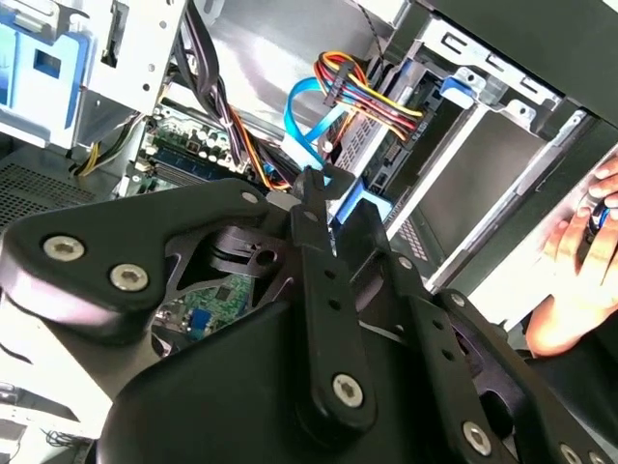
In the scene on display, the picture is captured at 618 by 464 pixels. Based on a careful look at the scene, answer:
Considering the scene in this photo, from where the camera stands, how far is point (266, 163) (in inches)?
12.60

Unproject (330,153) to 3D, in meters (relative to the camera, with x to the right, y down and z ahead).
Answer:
(0.018, -0.059, 0.297)

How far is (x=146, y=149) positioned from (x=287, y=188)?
12.8cm

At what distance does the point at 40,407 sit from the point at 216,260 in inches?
13.46

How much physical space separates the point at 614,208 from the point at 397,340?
1.365 ft

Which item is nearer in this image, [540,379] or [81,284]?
[81,284]

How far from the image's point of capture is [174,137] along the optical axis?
0.35 metres

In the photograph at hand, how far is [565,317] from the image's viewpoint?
473mm

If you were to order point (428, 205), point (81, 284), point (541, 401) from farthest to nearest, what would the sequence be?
1. point (428, 205)
2. point (541, 401)
3. point (81, 284)

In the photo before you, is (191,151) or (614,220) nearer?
(191,151)

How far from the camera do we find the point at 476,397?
0.08 meters

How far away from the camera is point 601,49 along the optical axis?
0.561 feet

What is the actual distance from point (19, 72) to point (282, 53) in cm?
20.7

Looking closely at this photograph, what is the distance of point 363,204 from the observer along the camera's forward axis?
0.15 m

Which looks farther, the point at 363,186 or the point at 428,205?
the point at 428,205

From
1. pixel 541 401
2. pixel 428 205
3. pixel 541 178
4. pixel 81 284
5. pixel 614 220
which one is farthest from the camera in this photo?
pixel 614 220

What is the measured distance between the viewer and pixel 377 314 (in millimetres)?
113

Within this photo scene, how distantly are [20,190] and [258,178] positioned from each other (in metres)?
0.19

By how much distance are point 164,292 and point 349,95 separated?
0.16m

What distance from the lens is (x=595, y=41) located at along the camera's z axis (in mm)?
169

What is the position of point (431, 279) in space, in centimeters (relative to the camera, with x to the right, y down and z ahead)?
(8.1, 3.3, 25.1)

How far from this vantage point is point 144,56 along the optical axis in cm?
17.6

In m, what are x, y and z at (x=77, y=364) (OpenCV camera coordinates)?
(-0.038, 0.022, 0.062)
